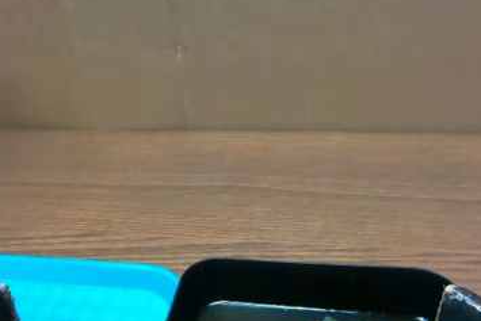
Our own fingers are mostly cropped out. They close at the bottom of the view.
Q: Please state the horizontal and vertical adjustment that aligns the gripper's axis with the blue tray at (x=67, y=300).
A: It's 12.8 centimeters left and 18.8 centimeters down in the gripper's frame.
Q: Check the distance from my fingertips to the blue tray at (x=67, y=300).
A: 30.1 centimeters in a straight line.
